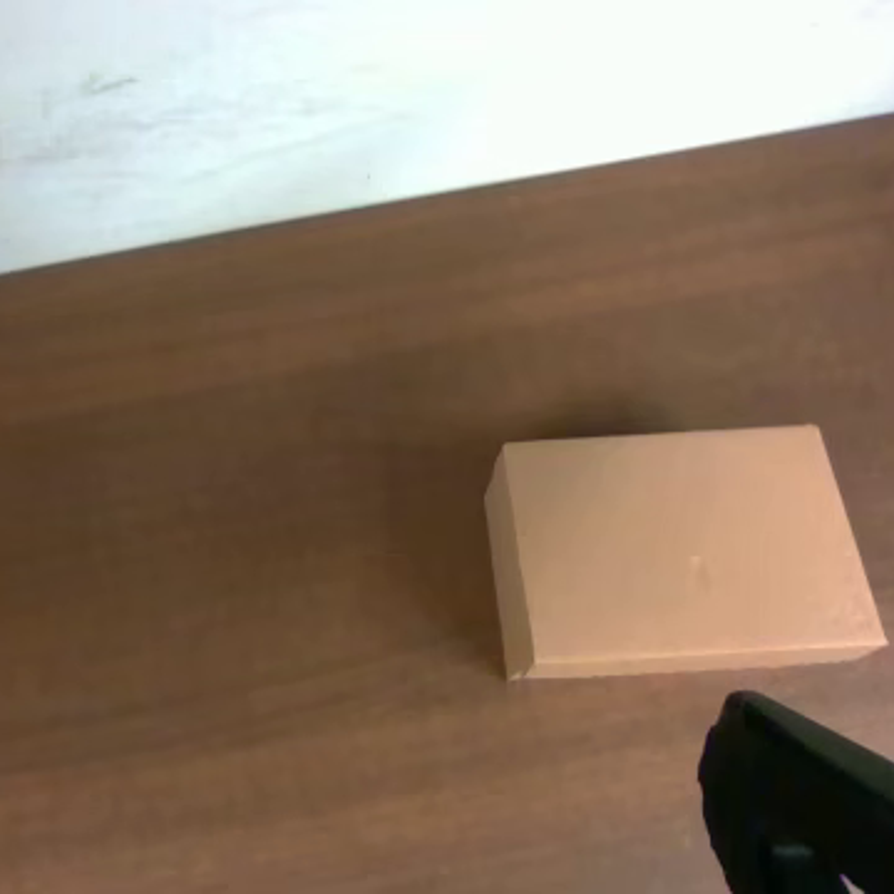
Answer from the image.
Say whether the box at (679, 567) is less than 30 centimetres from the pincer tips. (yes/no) no
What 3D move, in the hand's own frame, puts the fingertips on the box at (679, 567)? right by 20.1 centimetres, down by 19.4 centimetres, forward by 31.9 centimetres
